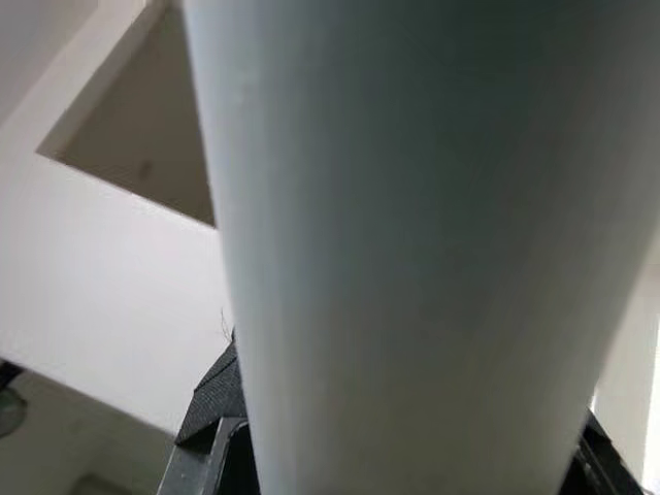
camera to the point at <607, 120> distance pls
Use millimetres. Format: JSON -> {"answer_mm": 45}
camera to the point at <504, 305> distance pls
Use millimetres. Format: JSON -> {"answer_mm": 49}
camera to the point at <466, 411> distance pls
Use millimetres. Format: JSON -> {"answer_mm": 55}
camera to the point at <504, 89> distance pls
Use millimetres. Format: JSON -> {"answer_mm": 42}
